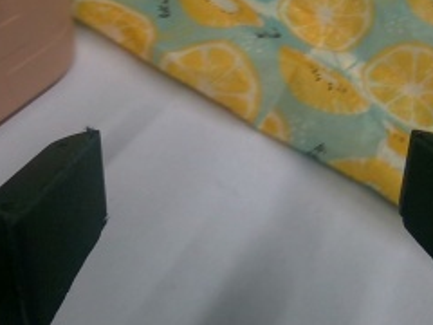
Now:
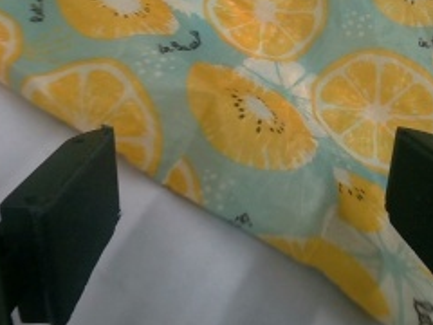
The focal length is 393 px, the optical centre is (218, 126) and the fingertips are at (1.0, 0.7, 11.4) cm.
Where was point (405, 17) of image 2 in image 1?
out of view
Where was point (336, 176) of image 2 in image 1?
[385, 124]
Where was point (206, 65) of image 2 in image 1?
[288, 48]
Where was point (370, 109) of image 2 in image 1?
[408, 86]
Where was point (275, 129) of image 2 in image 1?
[341, 89]
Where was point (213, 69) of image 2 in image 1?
[293, 51]
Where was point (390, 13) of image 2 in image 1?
[423, 16]
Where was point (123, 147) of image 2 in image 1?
[231, 100]
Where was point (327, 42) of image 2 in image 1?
[373, 37]
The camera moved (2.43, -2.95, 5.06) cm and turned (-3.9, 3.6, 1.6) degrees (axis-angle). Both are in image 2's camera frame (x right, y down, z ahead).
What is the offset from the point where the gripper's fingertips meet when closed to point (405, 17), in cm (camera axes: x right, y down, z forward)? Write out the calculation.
Match in image 1: out of view, so can't triangulate
Estimated depth ≈ 15.7 cm
Right of the camera = (x - centre x) × depth / focal length = (405 - 218) × 15.7 / 393 = 7.5 cm
Down from the camera = (y - centre y) × depth / focal length = (17 - 126) × 15.7 / 393 = -4.4 cm
From the fingertips = (right, down, depth) - fingertips = (7.5, -4.4, 15.7) - (1.0, 0.7, 11.4) = (6.5, -5.1, 4.3) cm
Between the fingers? no
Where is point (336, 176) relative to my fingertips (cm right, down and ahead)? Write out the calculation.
Match in image 1: (385, 124)
Lens distortion: small
With the camera's turn undone = (385, 124) rotated by (3.9, -3.6, -1.6) degrees = (357, 93)
Shift in y = 93 - 176 = -83 px
Pixels from centre = 93 - 126 = -33 px
Depth = (focal length × move down - pixels from centre × move ahead) / shift = (393 × (-2.95) - (-33) × 5.06) / (-83) = (-1159.35 - (-166.98)) / (-83) = -992.37 / (-83) = 12.0 cm
Right of the camera = (x - centre x) × depth / focal length = (336 - 218) × 12.0 / 393 = 3.6 cm
Down from the camera = (y - centre y) × depth / focal length = (176 - 126) × 12.0 / 393 = 1.5 cm
From the fingertips = (right, down, depth) - fingertips = (3.6, 1.5, 12.0) - (1.0, 0.7, 11.4) = (2.6, 0.8, 0.6) cm
Between the fingers? maybe
